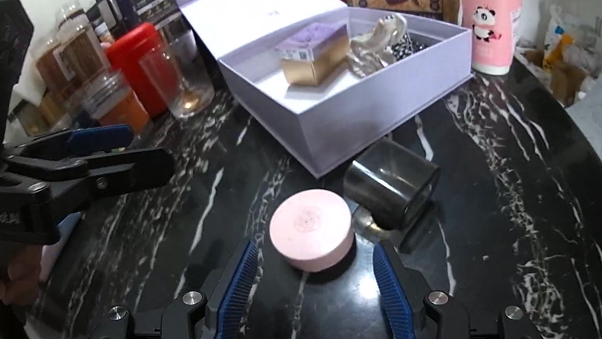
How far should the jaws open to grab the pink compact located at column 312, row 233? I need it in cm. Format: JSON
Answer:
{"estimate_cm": 4.8}
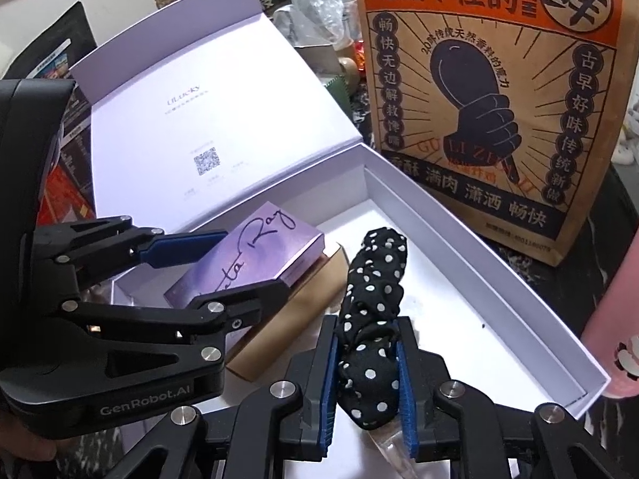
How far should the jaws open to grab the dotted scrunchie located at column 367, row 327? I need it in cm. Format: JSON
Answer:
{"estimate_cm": 2.1}
